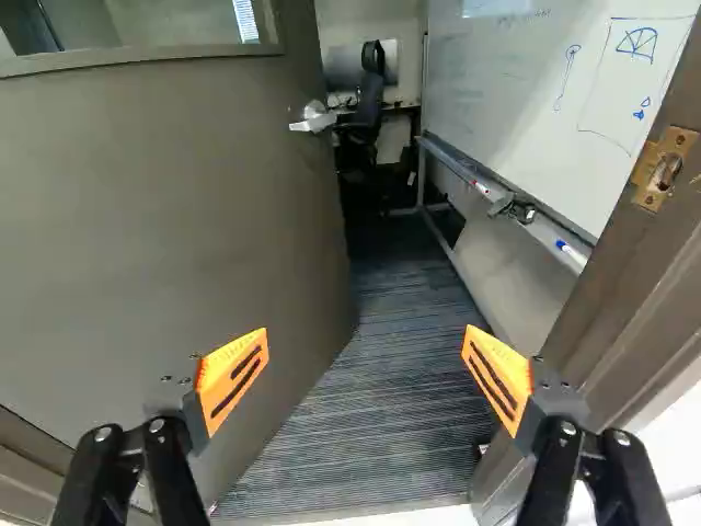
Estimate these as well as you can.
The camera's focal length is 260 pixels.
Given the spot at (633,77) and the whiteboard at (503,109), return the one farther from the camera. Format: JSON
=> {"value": "whiteboard at (503,109)"}
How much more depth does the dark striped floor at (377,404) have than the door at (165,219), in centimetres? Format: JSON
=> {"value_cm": 58.1}
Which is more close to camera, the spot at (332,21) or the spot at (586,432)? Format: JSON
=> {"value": "spot at (586,432)"}
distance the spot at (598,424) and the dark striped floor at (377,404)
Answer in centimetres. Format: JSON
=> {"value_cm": 89.1}
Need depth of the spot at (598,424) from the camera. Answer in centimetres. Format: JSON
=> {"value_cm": 32.6}
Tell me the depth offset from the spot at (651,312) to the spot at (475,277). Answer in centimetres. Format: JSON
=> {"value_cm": 127.4}
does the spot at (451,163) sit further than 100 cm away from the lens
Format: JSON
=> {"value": true}
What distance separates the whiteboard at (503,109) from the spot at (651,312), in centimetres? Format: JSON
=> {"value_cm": 98.5}
